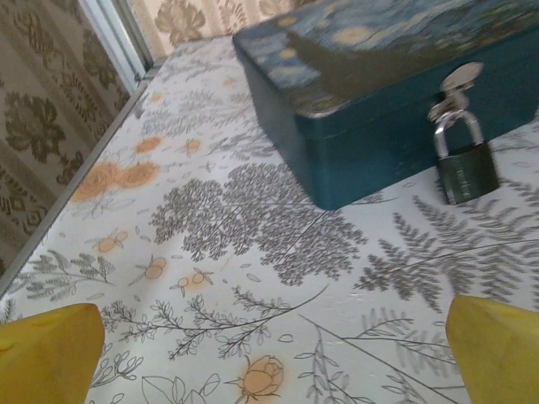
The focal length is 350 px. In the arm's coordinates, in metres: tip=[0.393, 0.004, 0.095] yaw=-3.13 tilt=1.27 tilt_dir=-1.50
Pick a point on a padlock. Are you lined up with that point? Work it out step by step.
Padlock: pixel (465, 169)
Going straight down, the gripper lands at: (307, 402)
Error right in the picture ≈ 0.099 m
Error up in the picture ≈ 0.101 m
Picture right, in the arm's axes = (cos(yaw), sin(yaw)) = (cos(-3.13), sin(-3.13)) = (-1.000, -0.012)
Picture up, in the arm's axes = (-sin(yaw), cos(yaw)) = (0.012, -1.000)
Move = error right × picture right + error up × picture up = 0.099 × (-1.000, -0.012) + 0.101 × (0.012, -1.000) = (-0.098, -0.102) m
New position = tip + move = (0.393, 0.004) + (-0.098, -0.102) = (0.295, -0.098) m
Length of the move = √((-0.098)² + (-0.102)²) = 0.141 m
Lined up (within 0.02 m)? 0.141 ≥ 0.02, so no
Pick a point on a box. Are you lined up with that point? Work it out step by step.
Box: pixel (346, 71)
Going straight down, the gripper lands at: (307, 402)
Error right in the picture ≈ 0.042 m
Error up in the picture ≈ 0.131 m
Picture right, in the arm's axes = (cos(yaw), sin(yaw)) = (cos(-3.13), sin(-3.13)) = (-1.000, -0.012)
Picture up, in the arm's axes = (-sin(yaw), cos(yaw)) = (0.012, -1.000)
Move = error right × picture right + error up × picture up = 0.042 × (-1.000, -0.012) + 0.131 × (0.012, -1.000) = (-0.040, -0.132) m
New position = tip + move = (0.393, 0.004) + (-0.040, -0.132) = (0.353, -0.128) m
Length of the move = √((-0.040)² + (-0.132)²) = 0.138 m
Lined up (within 0.02 m)? 0.138 ≥ 0.02, so no
